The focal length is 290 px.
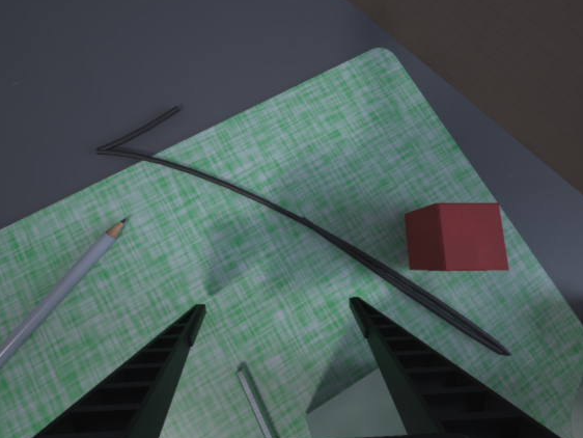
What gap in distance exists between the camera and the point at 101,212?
18.6cm

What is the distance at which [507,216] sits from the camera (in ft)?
0.73

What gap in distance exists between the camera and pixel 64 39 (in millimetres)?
203

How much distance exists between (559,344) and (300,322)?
0.18 m

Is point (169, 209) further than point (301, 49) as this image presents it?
No

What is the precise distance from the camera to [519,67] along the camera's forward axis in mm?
445

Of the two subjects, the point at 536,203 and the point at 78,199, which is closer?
the point at 78,199

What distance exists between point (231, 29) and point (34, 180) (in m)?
0.18

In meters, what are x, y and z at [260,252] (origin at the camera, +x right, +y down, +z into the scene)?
(-0.021, 0.023, 0.195)

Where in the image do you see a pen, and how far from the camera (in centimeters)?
(31, 321), 16.4 centimeters

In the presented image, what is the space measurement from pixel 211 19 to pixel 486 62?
1.521 feet

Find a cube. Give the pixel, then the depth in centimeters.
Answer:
(455, 238), 17.0 centimeters

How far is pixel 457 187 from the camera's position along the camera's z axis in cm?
21.9

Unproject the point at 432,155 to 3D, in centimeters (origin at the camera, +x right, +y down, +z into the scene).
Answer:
(10.6, -4.9, 22.1)

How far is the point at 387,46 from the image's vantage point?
234 millimetres

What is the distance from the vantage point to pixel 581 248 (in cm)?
22.5

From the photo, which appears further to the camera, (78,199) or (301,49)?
(301,49)

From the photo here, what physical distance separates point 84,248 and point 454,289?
0.25m

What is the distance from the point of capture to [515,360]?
203mm
